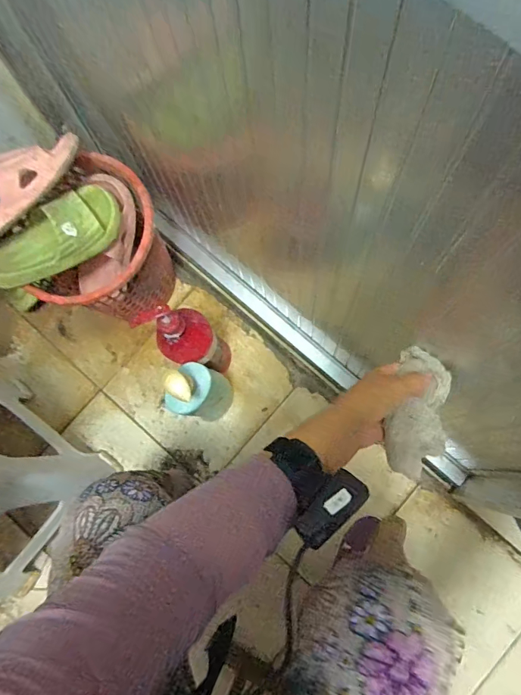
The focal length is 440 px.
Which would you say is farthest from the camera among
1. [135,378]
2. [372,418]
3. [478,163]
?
[135,378]

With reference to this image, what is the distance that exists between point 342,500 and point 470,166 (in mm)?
516

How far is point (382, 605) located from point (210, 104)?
789 mm

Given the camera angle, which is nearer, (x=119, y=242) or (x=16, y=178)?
(x=16, y=178)

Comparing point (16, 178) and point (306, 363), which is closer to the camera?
point (16, 178)

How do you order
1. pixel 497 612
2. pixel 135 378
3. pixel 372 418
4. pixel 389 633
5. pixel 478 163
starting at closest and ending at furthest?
pixel 389 633
pixel 372 418
pixel 478 163
pixel 497 612
pixel 135 378

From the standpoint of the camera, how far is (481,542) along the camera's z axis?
29.16 inches

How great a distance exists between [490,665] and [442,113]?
2.937 ft

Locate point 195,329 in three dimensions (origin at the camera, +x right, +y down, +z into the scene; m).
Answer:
(-0.104, -0.027, 0.739)

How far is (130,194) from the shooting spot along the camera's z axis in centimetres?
80.5

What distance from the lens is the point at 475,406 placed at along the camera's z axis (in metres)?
0.729

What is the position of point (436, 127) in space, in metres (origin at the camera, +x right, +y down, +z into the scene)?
(0.241, -0.297, 0.618)

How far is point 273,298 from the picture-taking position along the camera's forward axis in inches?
33.28

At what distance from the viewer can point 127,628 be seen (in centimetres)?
27.0

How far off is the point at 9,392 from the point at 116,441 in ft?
0.750

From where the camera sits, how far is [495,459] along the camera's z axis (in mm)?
712

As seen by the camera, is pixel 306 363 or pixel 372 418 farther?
pixel 306 363

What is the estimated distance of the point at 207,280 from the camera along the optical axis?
3.060 ft

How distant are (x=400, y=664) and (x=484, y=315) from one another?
21.24 inches

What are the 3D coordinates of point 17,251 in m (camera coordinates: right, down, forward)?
(-0.378, -0.146, 0.734)

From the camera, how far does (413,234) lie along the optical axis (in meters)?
0.710

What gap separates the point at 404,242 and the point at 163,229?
1.517 ft

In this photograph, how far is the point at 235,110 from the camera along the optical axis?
2.609ft
